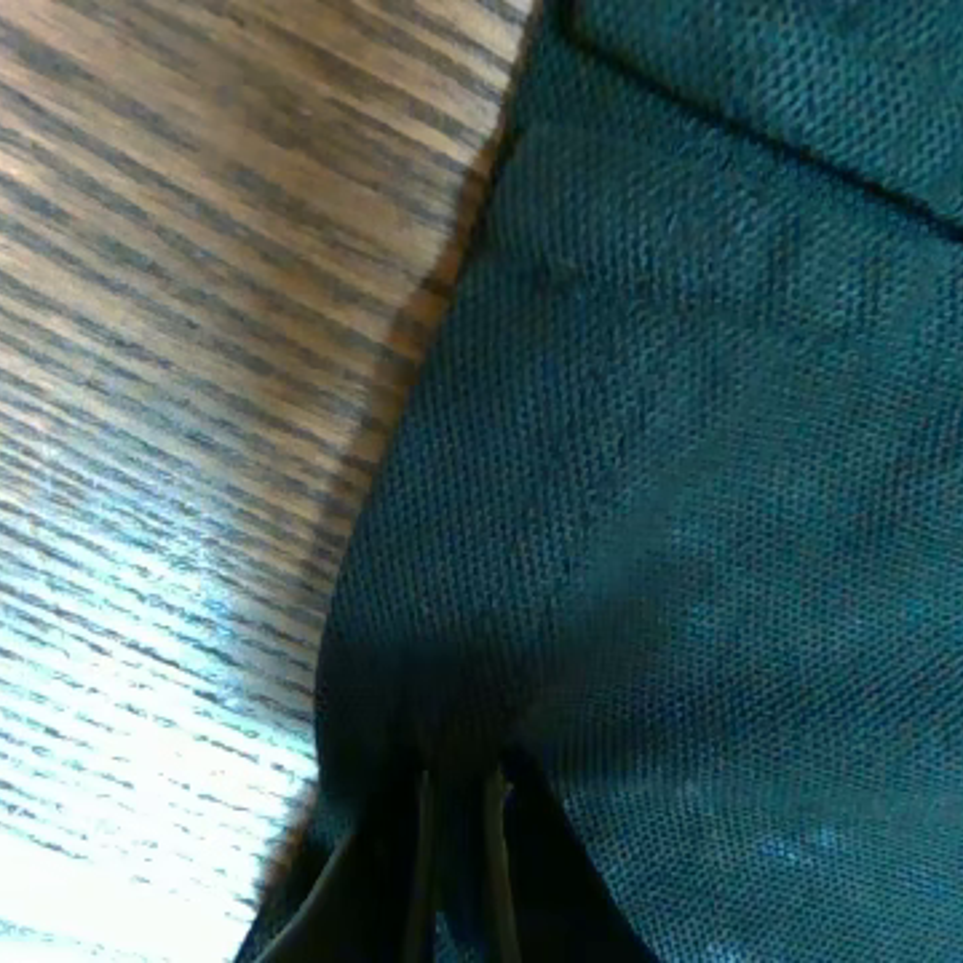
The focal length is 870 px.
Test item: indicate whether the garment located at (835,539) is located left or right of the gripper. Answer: right
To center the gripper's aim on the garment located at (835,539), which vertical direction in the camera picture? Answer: up
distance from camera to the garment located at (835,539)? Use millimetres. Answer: 91 millimeters
